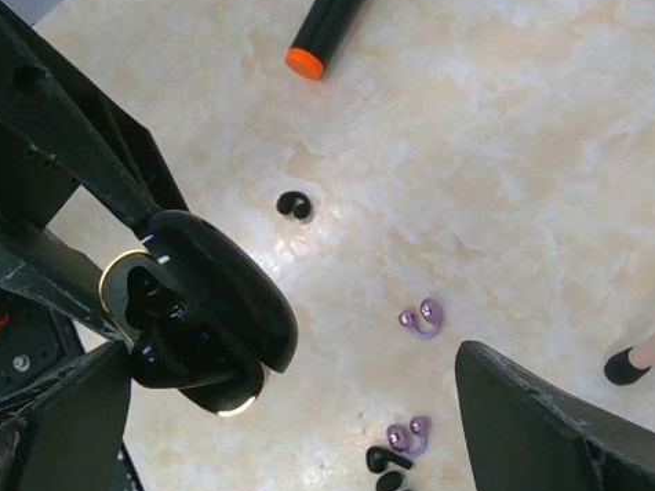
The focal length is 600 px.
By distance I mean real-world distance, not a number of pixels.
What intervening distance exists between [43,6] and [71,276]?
0.635 m

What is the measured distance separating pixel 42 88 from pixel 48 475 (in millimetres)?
98

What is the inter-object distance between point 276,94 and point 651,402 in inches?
14.42

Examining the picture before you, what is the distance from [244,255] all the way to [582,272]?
12.92 inches

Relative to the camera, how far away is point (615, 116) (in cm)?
43.4

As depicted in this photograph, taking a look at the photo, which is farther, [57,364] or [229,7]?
[229,7]

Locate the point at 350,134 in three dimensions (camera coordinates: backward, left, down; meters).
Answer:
(-0.487, -0.019, -0.089)

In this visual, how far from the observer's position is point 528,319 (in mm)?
410

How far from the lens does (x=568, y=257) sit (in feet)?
1.362

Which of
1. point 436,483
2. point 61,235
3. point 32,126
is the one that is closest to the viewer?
point 32,126

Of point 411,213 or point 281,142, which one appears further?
point 281,142

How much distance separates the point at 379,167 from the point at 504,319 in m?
0.150

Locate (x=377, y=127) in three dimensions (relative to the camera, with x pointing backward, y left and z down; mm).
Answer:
(-482, -39, -94)

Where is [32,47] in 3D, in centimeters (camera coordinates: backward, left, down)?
(-16.6, 8.2, -5.5)

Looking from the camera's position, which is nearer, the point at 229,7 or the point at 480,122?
the point at 480,122

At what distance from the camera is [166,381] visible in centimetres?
15.2

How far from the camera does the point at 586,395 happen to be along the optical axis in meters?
0.388

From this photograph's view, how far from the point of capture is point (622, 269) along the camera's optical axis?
15.89 inches

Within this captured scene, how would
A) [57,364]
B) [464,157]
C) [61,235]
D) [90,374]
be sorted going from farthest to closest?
[61,235], [57,364], [464,157], [90,374]

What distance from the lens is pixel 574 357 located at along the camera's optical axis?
1.299ft

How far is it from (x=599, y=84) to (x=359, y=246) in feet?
0.691

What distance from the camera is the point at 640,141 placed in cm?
42.4

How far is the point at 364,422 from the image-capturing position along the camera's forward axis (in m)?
0.420
